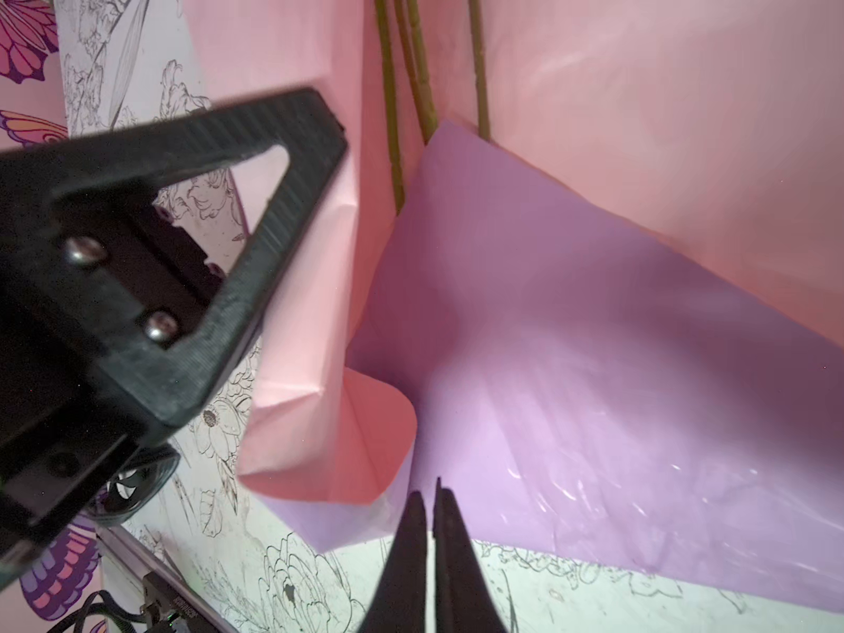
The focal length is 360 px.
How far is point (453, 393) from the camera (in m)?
0.178
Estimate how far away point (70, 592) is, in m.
0.530
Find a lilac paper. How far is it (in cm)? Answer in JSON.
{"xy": [645, 427], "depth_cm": 13.4}
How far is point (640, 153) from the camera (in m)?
0.128
